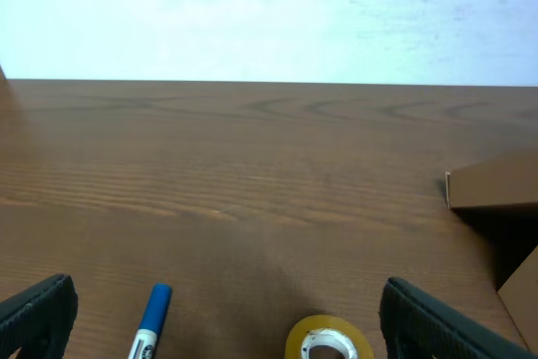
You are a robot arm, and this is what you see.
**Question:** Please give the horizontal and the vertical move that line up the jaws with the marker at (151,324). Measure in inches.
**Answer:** left 2.0 inches, down 4.8 inches

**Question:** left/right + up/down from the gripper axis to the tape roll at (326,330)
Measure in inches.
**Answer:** right 2.8 inches, down 4.5 inches

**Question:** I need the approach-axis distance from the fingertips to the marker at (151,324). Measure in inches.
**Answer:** 3.6 inches

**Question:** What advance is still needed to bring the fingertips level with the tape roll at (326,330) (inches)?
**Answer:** 3.2 inches

